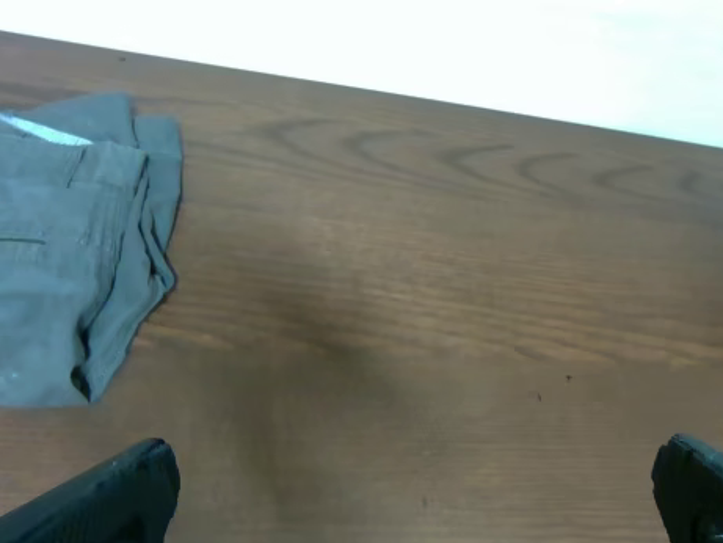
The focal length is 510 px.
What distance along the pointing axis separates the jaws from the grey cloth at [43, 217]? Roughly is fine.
306 millimetres
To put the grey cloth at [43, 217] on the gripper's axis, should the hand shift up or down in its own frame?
down
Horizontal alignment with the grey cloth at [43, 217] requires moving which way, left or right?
left
